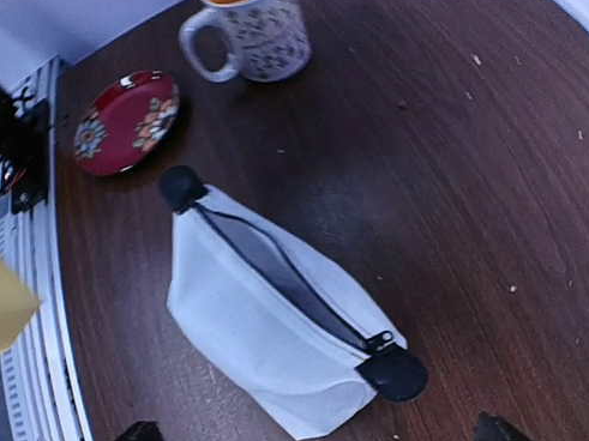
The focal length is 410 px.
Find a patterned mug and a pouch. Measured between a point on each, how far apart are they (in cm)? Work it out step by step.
Patterned mug: pixel (252, 17), depth ≈ 34.3 cm
Pouch: pixel (264, 322), depth ≈ 26.3 cm
Difference in the image plane ≈ 26.1 cm
Depth difference = 34.3 - 26.3 = 8.0 cm
Distance = sqrt(difference in the image plane^2 + depth difference^2) = sqrt(26.1^2 + 8.0^2) = 27.3 cm
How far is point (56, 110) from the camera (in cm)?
52.1
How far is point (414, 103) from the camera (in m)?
0.388
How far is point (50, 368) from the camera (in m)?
0.362
